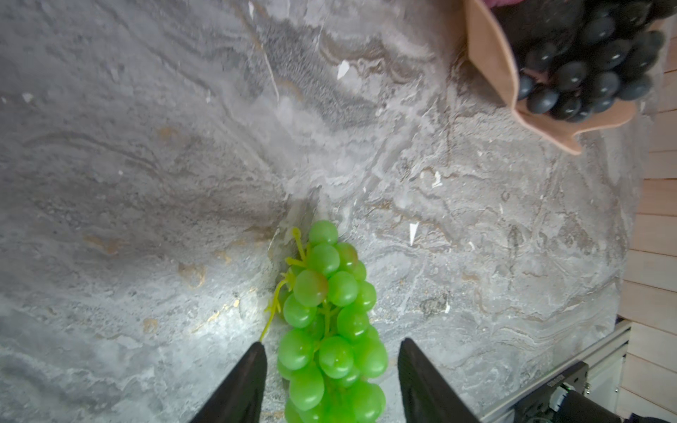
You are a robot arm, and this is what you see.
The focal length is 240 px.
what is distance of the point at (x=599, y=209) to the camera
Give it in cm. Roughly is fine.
around 37 cm
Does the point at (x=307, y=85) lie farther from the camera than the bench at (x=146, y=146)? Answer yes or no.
yes
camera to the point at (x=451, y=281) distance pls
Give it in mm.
around 239 mm
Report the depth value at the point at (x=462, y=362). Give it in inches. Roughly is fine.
around 10 in
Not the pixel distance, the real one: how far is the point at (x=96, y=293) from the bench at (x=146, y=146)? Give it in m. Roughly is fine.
around 0.08 m
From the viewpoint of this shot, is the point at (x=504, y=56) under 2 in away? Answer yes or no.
no
